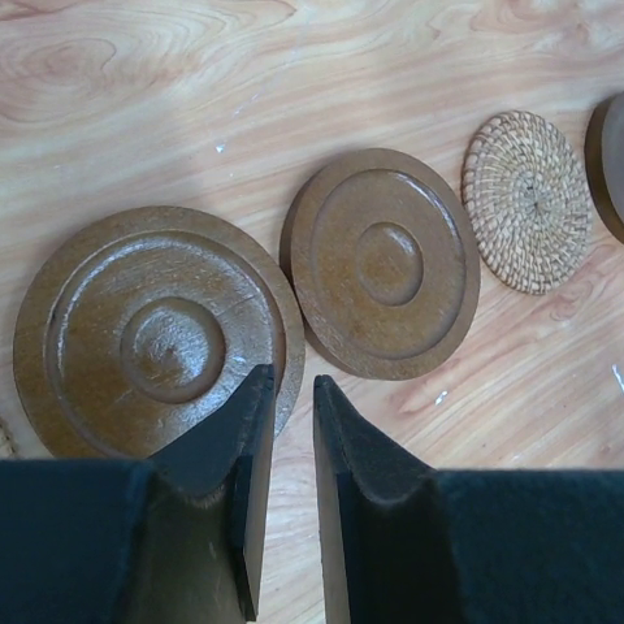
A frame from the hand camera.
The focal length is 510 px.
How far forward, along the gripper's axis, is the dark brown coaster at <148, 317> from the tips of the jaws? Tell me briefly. About 0.039 meters, forward only.
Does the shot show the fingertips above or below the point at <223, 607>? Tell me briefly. In the shot, the fingertips are above the point at <223, 607>.
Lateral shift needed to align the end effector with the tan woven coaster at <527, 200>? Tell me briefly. Roughly 0.132 meters to the right.
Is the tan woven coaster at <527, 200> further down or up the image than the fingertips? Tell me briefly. In the image, the tan woven coaster at <527, 200> appears further up.
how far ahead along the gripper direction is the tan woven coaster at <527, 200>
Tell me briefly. Still 0.160 meters.
